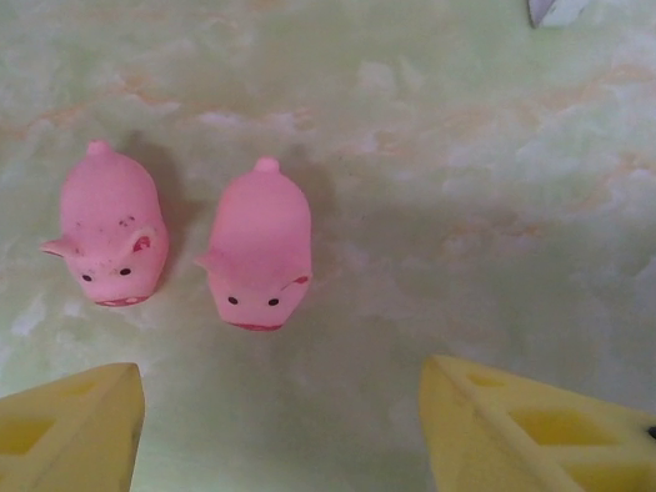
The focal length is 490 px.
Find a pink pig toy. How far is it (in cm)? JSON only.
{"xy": [111, 245], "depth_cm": 13.9}
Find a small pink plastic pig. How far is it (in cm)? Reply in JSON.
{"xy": [256, 261], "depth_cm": 13.4}
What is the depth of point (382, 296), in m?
0.153
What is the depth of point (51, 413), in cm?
6.9
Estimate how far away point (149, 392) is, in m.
0.149
